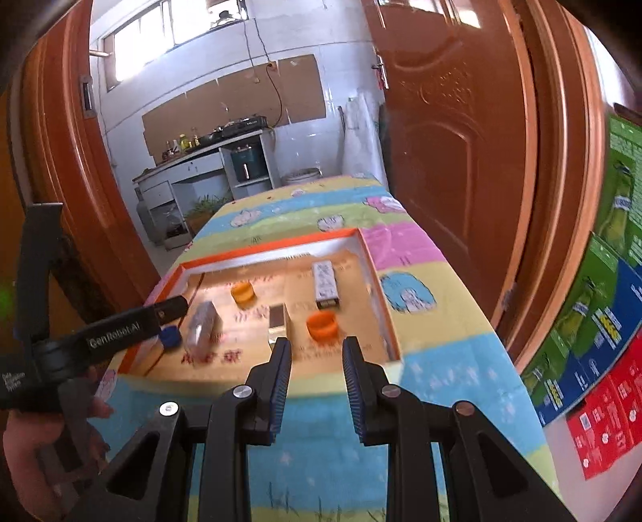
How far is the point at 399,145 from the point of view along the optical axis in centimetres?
96.9

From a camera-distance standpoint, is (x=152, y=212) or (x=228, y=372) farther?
(x=152, y=212)

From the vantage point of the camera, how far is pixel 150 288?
0.407 meters

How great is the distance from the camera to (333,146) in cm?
199.9

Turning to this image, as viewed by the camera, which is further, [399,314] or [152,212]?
[152,212]

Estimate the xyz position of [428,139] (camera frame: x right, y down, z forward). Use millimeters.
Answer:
(388, -502, 707)

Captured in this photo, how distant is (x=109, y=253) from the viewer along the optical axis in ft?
1.004

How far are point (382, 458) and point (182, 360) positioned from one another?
0.221 m

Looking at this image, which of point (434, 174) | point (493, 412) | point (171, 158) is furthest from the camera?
point (171, 158)

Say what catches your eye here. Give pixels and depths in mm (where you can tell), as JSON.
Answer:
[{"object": "gold box", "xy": [277, 318], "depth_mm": 240}, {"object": "yellow-orange cap", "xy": [242, 292], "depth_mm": 306}, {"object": "blue cap", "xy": [169, 335], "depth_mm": 256}, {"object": "shallow orange-rimmed cardboard tray", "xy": [379, 281]}, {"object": "white slim box", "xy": [326, 280], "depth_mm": 292}, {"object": "clear patterned box", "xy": [204, 323]}]

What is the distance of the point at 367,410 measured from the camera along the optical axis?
6.9cm

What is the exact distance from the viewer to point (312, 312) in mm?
266

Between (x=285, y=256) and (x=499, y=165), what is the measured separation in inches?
21.34

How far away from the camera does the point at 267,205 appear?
62.0 centimetres

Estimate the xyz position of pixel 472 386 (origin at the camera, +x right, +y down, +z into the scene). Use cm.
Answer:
(12.9, 8.9, 16.3)

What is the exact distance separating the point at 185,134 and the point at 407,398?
2592mm

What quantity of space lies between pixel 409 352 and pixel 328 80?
91.26 inches

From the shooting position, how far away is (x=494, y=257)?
0.550 metres
